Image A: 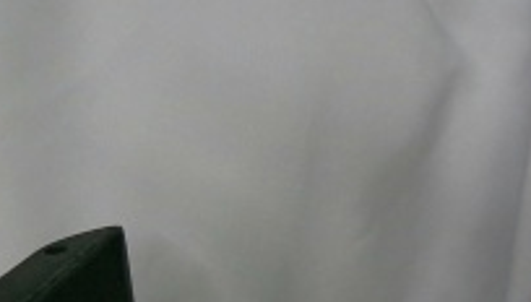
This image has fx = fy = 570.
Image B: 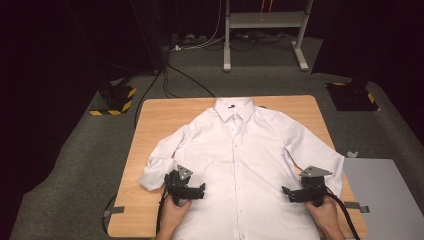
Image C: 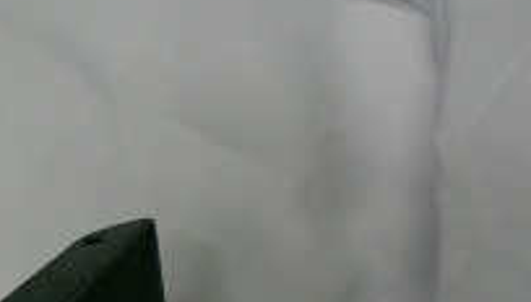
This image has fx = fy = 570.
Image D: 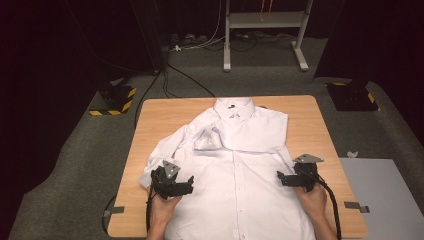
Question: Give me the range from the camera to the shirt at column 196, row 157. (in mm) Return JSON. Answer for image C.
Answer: {"value_mm": 119}

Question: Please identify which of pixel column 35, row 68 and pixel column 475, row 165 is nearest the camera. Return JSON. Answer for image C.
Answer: {"value": "pixel column 475, row 165"}

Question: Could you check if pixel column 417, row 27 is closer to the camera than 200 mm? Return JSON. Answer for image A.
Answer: {"value": true}

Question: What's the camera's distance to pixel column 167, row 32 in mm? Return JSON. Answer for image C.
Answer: {"value_mm": 138}

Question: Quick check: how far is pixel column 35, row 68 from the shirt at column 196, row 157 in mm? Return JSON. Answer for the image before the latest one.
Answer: {"value_mm": 46}

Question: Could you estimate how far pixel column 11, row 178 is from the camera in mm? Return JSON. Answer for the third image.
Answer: {"value_mm": 123}

